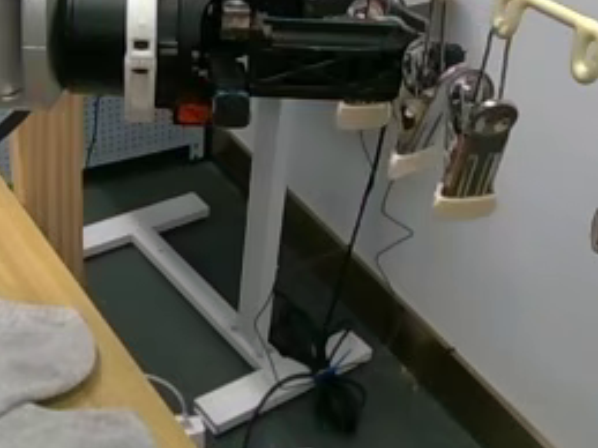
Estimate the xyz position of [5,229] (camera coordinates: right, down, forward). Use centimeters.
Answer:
(-17.9, 0.3, 54.4)

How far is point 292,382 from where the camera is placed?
1328 millimetres

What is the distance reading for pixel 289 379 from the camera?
4.353 feet

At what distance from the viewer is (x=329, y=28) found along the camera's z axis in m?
0.298

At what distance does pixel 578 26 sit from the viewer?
23.9cm

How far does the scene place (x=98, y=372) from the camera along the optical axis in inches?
18.03

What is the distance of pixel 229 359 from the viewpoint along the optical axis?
1374 mm

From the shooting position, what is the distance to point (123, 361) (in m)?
0.467

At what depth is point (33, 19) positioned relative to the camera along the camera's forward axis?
0.284 meters

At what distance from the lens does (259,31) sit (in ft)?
0.955

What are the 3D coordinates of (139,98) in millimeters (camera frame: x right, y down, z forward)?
(-54, -43, 302)
